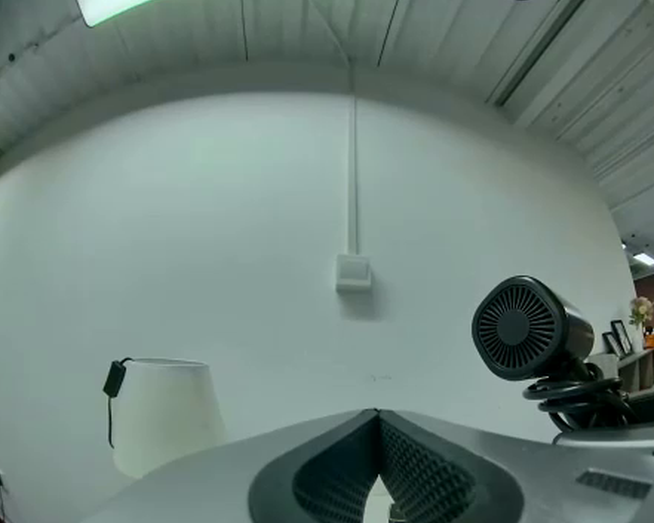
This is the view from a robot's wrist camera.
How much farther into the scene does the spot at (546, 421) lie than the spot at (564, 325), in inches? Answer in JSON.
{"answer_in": 12.4}
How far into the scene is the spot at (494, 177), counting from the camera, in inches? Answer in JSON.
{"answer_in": 29.9}
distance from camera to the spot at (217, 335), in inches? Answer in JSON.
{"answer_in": 20.6}
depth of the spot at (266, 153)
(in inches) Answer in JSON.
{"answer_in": 28.9}
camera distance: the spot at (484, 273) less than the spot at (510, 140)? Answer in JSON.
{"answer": true}
